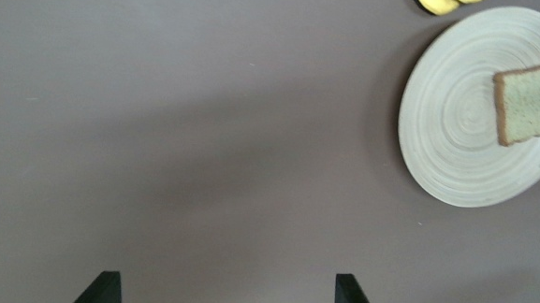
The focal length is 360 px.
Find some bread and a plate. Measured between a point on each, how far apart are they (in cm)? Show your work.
Bread: at (521, 88), depth ≈ 52.6 cm
Plate: at (454, 157), depth ≈ 55.8 cm
Offset across the image ≈ 13.1 cm
Depth offset = 55.8 − 52.6 = 3.2 cm
Distance = √(offset across the image² + depth offset²) = √(13.1² + 3.2²) = 13.5 cm
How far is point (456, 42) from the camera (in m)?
0.499
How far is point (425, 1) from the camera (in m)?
0.492
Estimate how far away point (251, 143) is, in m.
0.515
